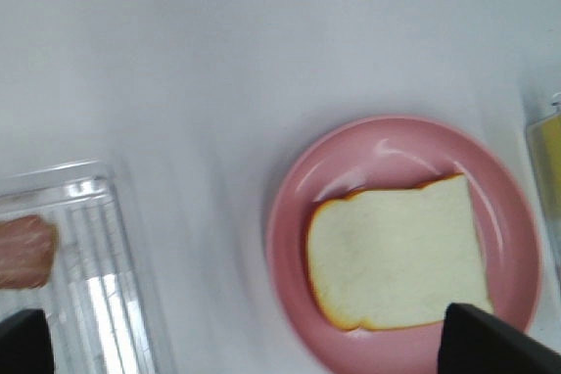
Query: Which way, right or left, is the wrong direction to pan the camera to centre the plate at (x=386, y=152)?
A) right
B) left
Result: B) left
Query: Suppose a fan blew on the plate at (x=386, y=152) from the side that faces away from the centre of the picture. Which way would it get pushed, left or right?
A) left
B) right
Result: A) left
